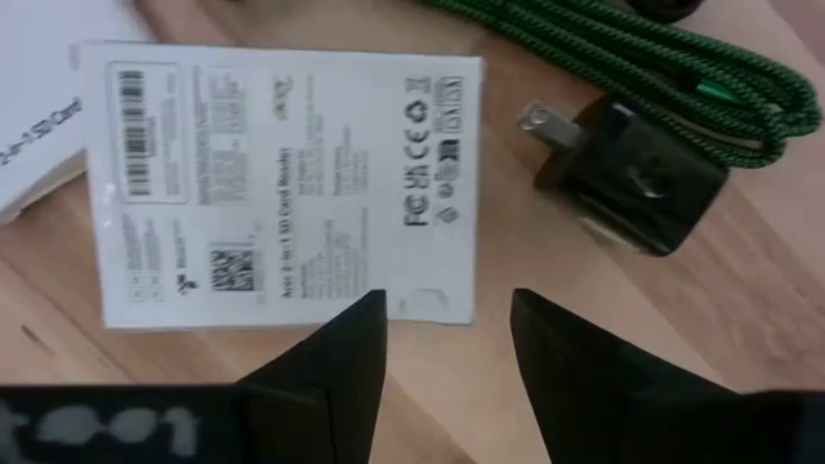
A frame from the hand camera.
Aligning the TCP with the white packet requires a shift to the left.
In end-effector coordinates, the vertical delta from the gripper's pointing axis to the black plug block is 3.1 centimeters up.
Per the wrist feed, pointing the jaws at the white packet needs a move up.
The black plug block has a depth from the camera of 11.2 centimeters.
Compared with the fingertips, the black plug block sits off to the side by 4.8 centimeters to the right.
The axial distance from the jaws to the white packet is 2.7 centimeters.
